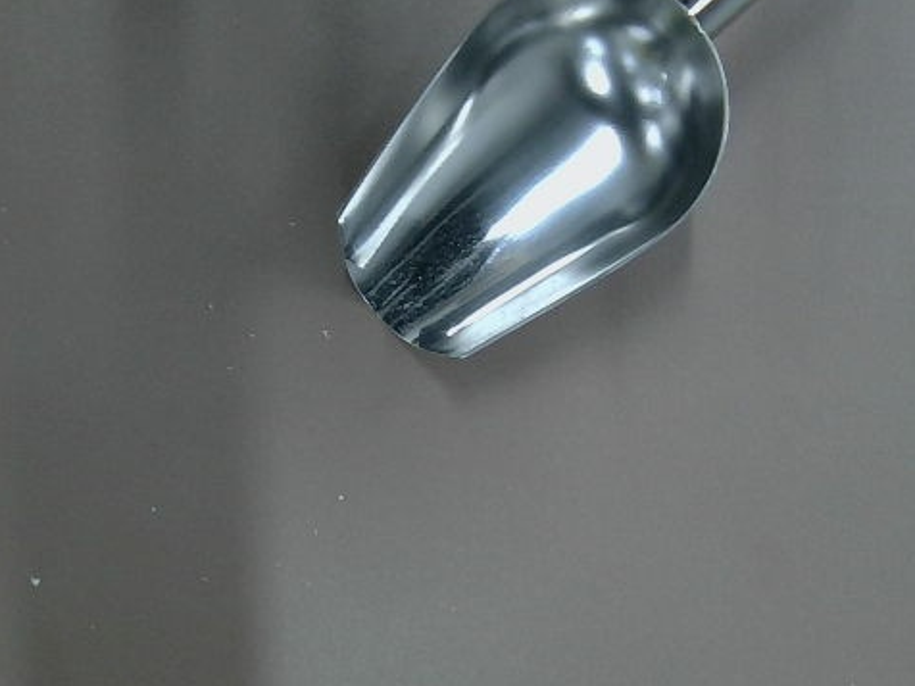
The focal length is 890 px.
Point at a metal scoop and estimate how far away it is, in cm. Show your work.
Pixel: (541, 152)
Endpoints: (461, 42), (689, 209)
Apparent size = √((689 − 461)² + (209 − 42)²) = 283 px
Physical size ≈ 9.8 cm
Distance = focal length × physical size ÷ apparent size = 890 × 9.8 ÷ 283 = 30.8 cm
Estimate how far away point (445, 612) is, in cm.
34.5
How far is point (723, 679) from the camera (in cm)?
35.4
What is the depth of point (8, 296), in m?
0.330
